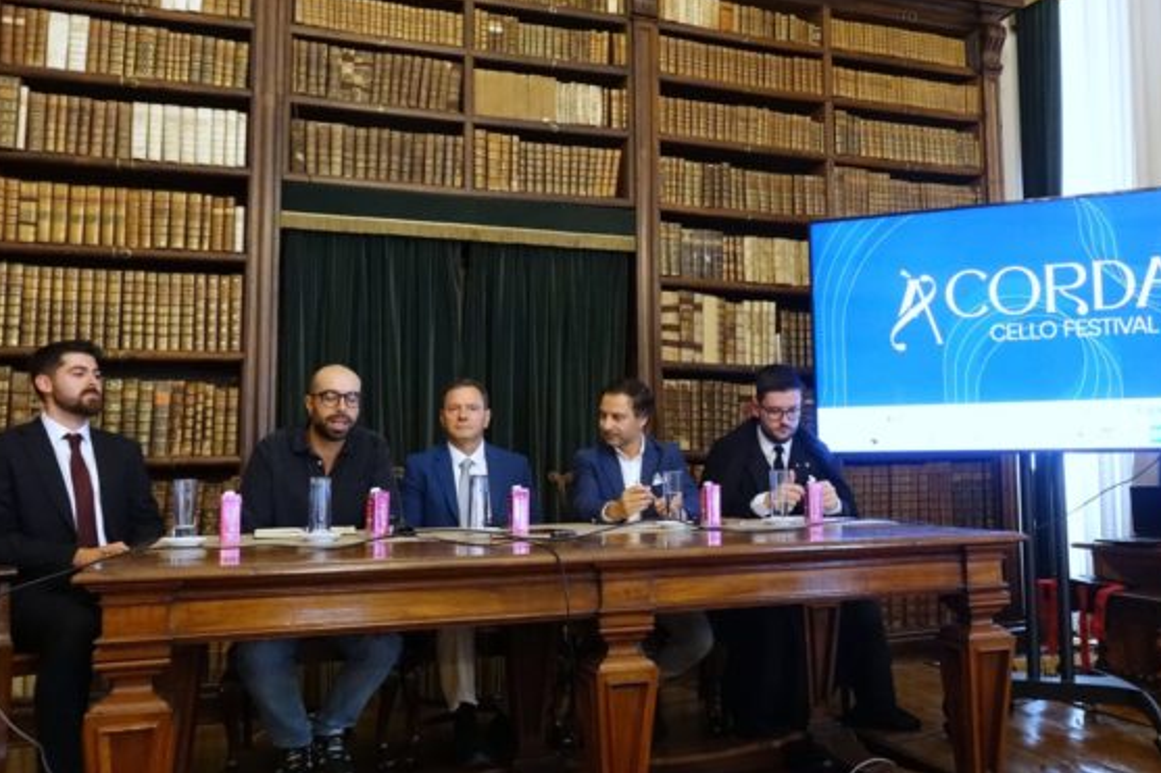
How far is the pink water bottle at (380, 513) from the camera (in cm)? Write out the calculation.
Opposite edges: (378, 487), (379, 538)
Real size ~ 12.6 cm
Apparent size = sqrt((379 - 378)**2 + (538 - 487)**2) = 51 px
Focal length ~ 1000 px
Distance = focal length * real size / apparent size = 1000 * 12.6 / 51 = 247.1 cm
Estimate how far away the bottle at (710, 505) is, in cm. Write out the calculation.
Opposite edges: (711, 481), (710, 528)
Real size ~ 12.4 cm
Apparent size = sqrt((711 - 710)**2 + (528 - 481)**2) = 47 px
Distance = focal length * real size / apparent size = 1000 * 12.4 / 47 = 263.8 cm
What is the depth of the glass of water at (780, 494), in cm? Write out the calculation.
Opposite edges: (781, 468), (781, 516)
Real size ~ 13.2 cm
Apparent size = 516 - 468 = 48 px
Distance = focal length * real size / apparent size = 1000 * 13.2 / 48 = 275.0 cm
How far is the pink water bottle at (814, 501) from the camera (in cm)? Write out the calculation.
Opposite edges: (814, 478), (814, 526)
Real size ~ 12.5 cm
Apparent size = 526 - 478 = 48 px
Distance = focal length * real size / apparent size = 1000 * 12.5 / 48 = 260.4 cm
